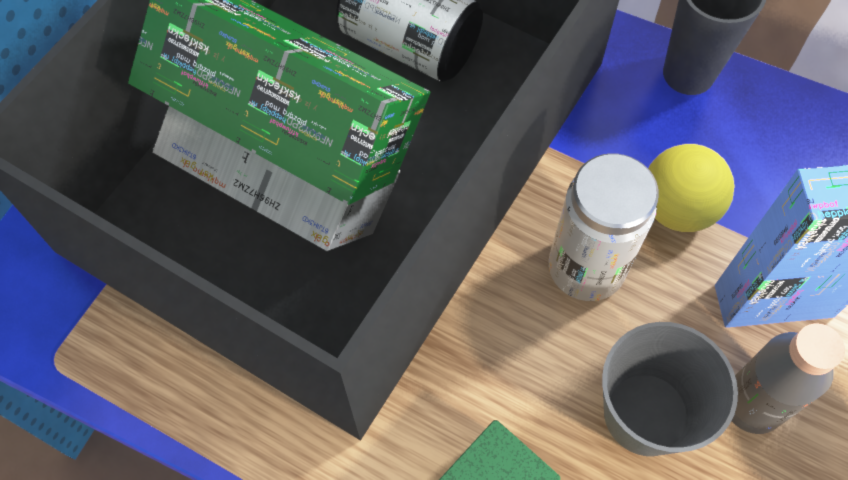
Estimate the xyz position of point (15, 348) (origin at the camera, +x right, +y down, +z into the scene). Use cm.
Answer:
(-32.1, 8.5, 73.0)

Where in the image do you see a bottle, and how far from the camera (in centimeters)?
(786, 377), 60.4 centimeters

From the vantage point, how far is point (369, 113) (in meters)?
0.60

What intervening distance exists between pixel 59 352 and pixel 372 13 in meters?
0.38

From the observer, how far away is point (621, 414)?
69.7 centimetres

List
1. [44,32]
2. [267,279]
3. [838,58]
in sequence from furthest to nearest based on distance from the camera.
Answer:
[838,58]
[44,32]
[267,279]

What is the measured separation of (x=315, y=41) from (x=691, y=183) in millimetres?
302

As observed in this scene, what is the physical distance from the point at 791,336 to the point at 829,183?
0.349 ft

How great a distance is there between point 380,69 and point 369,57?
0.609 feet

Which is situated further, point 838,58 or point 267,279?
point 838,58

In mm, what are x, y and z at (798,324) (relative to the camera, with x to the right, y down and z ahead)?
(295, 67, 731)

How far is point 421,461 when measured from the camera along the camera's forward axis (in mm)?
687

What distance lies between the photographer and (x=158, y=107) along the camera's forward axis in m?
0.78

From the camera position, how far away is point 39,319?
74.0cm

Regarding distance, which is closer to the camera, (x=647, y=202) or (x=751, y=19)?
(x=647, y=202)

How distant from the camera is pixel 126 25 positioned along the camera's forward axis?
0.69 meters

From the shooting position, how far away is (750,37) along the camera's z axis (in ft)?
3.84

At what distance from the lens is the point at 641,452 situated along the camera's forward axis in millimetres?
666
